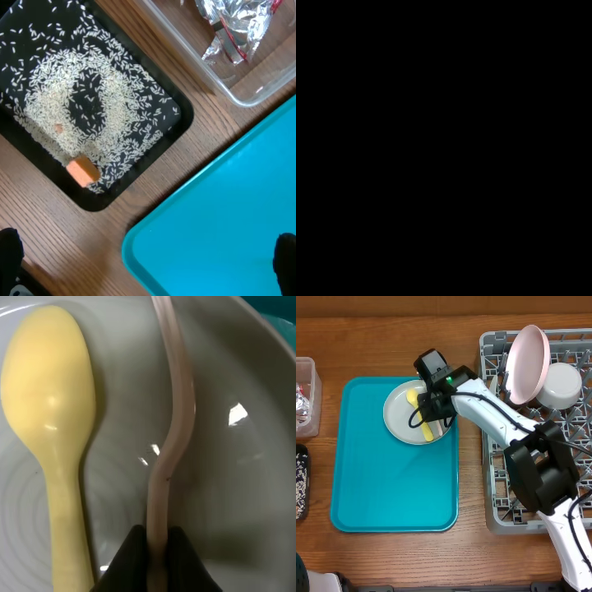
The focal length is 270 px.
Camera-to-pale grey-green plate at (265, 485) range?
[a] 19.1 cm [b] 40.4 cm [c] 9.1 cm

c

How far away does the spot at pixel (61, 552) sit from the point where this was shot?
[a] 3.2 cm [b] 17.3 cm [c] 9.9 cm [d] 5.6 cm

c

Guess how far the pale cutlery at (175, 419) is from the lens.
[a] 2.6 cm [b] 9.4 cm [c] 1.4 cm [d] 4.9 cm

b

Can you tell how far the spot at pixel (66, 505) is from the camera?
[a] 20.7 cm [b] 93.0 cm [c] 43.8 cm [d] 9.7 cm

d

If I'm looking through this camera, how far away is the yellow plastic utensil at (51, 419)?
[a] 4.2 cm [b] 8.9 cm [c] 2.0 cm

b

